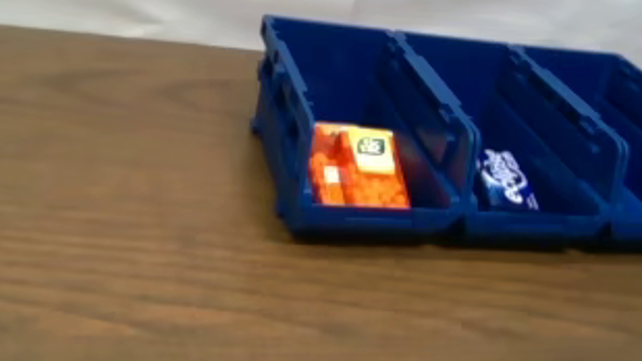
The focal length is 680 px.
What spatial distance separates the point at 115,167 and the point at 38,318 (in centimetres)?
13.4

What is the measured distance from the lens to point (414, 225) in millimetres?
395

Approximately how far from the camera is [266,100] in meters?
0.45

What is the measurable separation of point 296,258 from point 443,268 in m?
0.09

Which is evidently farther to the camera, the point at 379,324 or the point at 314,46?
the point at 314,46

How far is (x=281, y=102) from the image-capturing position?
1.384ft

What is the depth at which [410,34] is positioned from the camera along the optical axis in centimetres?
50.1

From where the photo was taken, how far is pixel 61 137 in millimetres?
429

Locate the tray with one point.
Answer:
(491, 154)

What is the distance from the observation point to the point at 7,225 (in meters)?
0.35

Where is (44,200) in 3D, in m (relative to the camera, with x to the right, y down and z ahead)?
(-0.159, 0.012, 0.374)

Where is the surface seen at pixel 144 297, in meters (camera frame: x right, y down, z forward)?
(-0.089, 0.059, 0.332)

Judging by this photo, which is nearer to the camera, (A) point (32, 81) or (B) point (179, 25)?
(A) point (32, 81)

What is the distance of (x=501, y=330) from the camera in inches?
14.82

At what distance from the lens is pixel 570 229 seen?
427 millimetres

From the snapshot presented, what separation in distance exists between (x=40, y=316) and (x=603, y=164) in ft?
1.09

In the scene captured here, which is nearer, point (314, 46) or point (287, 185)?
point (287, 185)

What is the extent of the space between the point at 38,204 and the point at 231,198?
116mm
